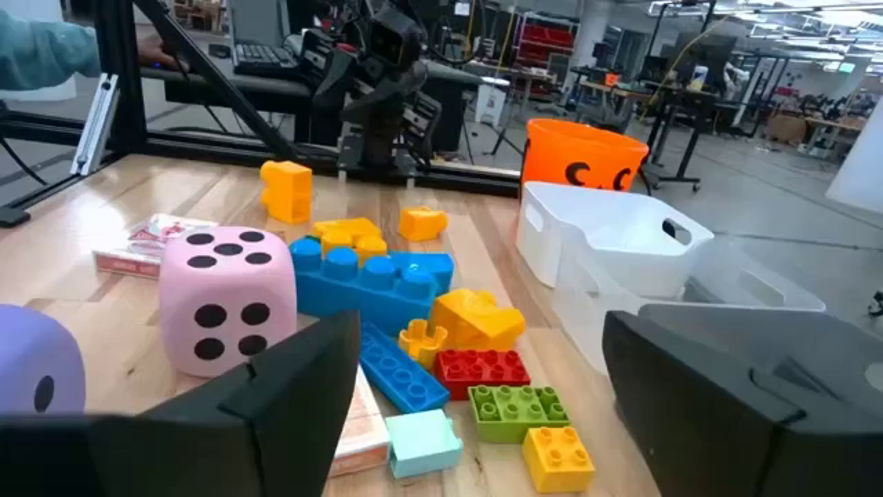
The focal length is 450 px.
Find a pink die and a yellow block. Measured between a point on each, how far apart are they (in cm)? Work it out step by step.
Pink die: at (228, 301), depth ≈ 27.4 cm
Yellow block: at (553, 450), depth ≈ 26.4 cm
Difference in the image plane ≈ 21.5 cm
Depth difference = 27.4 − 26.4 = 1.0 cm
Straight-line distance = √(difference in the image plane² + depth difference²) = √(21.5² + 1.0²) = 21.5 cm
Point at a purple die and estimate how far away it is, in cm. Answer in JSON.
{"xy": [42, 359], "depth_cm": 20.2}
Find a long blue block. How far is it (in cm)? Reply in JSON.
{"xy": [415, 392], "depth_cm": 30.4}
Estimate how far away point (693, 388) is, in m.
0.074
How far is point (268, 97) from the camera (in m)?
1.017
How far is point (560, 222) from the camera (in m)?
0.456
